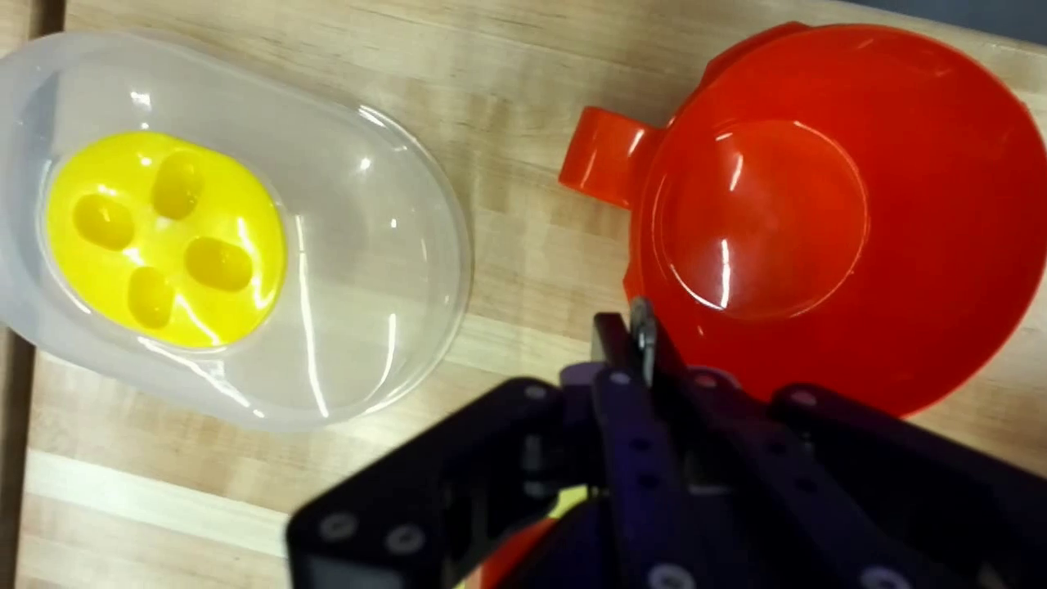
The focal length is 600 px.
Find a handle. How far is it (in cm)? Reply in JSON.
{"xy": [607, 156], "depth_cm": 20.9}
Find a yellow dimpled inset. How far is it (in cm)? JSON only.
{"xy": [164, 238], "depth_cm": 24.9}
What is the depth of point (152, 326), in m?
0.26
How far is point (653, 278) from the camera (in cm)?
24.4
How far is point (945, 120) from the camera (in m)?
0.22
